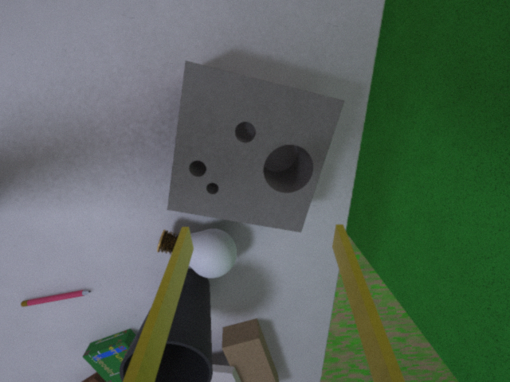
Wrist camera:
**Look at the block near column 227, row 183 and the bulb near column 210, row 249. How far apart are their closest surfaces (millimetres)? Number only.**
36

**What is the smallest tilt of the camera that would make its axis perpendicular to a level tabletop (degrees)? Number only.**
22

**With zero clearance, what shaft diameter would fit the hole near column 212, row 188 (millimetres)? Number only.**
11

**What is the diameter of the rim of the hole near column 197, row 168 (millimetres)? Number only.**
14

